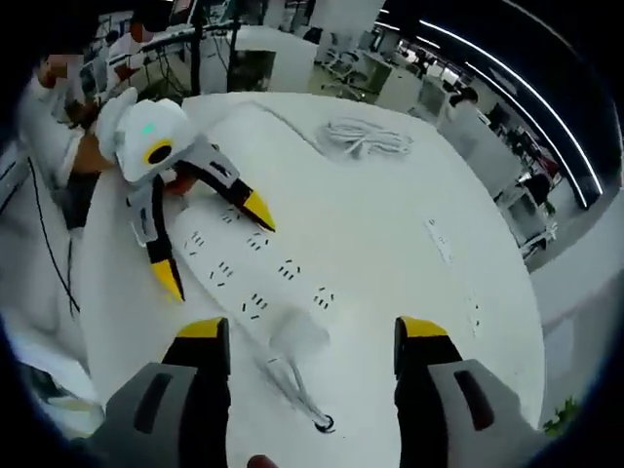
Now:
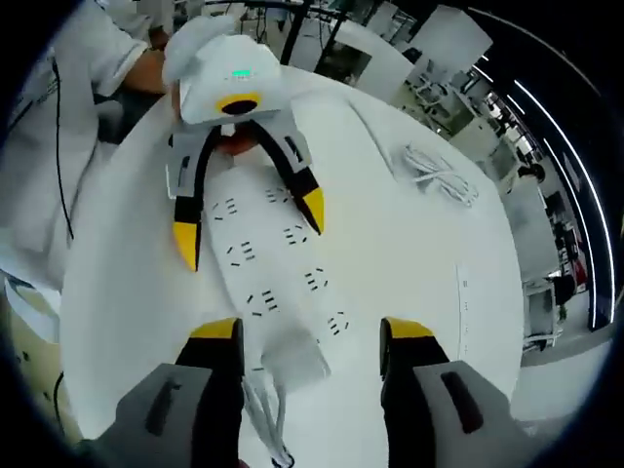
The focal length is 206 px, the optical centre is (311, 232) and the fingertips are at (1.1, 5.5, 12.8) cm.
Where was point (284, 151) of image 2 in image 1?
[213, 174]
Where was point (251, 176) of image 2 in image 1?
[203, 208]
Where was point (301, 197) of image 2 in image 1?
[243, 205]
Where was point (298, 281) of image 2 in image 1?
[275, 276]
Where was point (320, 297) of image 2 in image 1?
[299, 283]
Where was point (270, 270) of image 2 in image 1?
[250, 277]
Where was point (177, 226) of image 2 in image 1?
[155, 267]
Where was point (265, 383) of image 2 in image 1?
[280, 363]
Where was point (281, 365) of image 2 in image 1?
[286, 340]
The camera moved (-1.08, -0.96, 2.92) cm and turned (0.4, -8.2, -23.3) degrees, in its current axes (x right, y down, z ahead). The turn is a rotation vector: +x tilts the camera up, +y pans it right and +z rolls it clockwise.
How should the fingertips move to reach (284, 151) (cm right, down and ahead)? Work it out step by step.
Same point in image 1: (213, 174)
Lens distortion: too large to triangulate
Depth ≈ 17.3 cm
Right of the camera ≈ -2.5 cm
Down from the camera ≈ -7.3 cm
From the fingertips = (right, down, depth) - fingertips = (-2.5, -7.3, 17.3) - (1.1, 5.5, 12.8) = (-3.6, -12.8, 4.5) cm
If I closed now, would that point be between the fingertips? no
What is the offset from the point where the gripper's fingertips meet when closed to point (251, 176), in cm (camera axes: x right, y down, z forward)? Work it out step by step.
Same point in image 1: (203, 208)
Lens distortion: small
Without the rotation = (203, 208) rotated by (-0.4, 8.2, 23.3) degrees = (254, 178)
Shift in x = 254 - 251 = 3 px, too small to triangulate
Depth ≈ 19.9 cm
Right of the camera ≈ -6.2 cm
Down from the camera ≈ -5.7 cm
From the fingertips = (right, down, depth) - fingertips = (-6.2, -5.7, 19.9) - (1.1, 5.5, 12.8) = (-7.3, -11.2, 7.1) cm
If I closed now, would that point be between the fingertips? no
